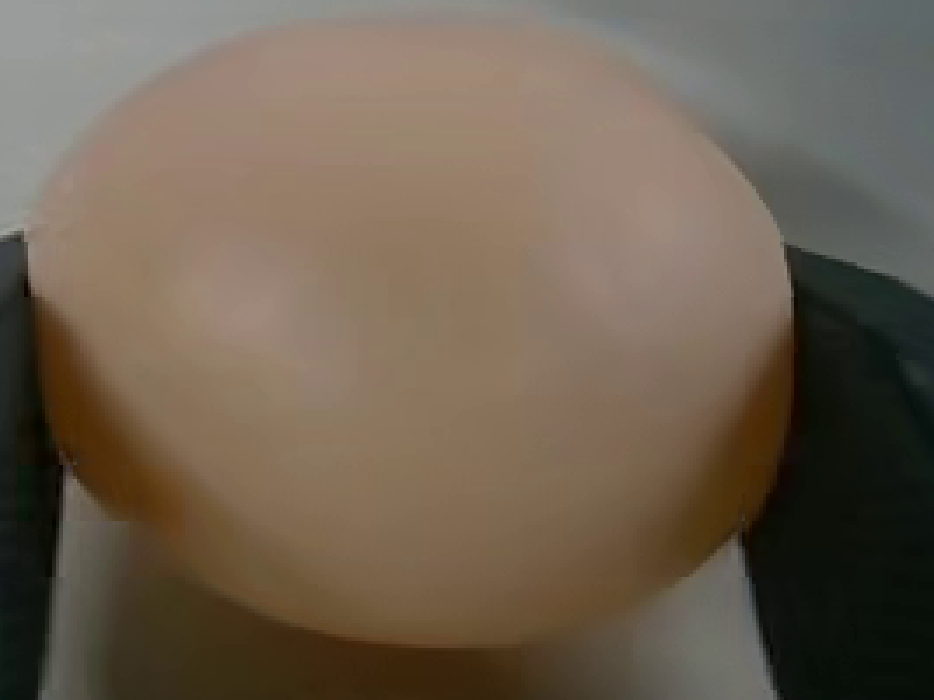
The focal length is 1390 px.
**From the camera, how far is the egg in centimeters?**
7.9 cm.

**I'd like to know the width of the egg. [centimeters]**
4.6 cm.

